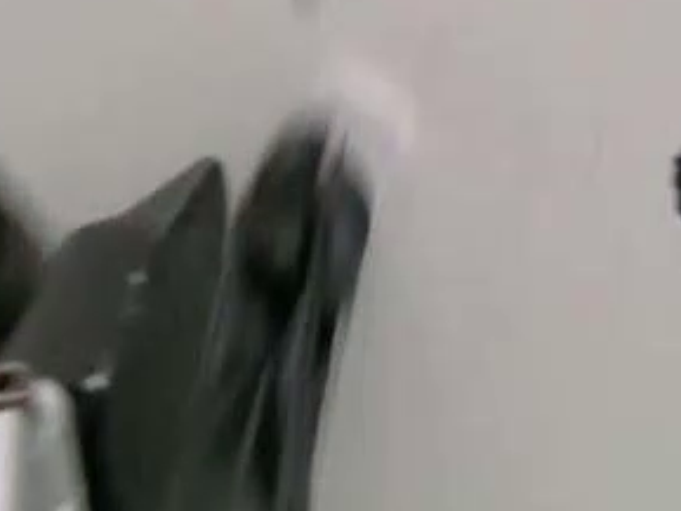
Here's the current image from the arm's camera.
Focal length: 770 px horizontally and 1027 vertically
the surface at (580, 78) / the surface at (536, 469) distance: 0.15 metres
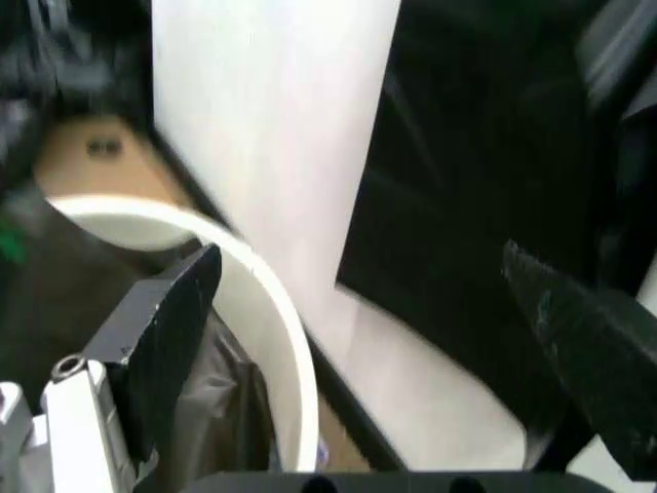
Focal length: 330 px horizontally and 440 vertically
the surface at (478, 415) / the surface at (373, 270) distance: 0.16 metres
